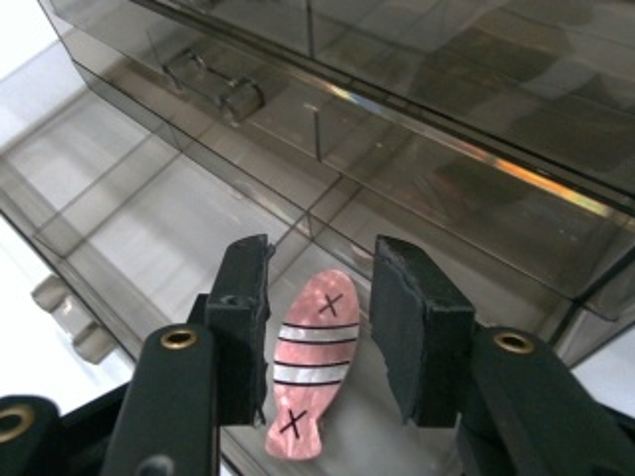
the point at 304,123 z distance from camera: 116 millimetres
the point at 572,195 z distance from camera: 80 millimetres
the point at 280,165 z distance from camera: 173 millimetres
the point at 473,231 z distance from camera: 105 millimetres
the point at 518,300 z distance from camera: 138 millimetres
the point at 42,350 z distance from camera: 139 millimetres
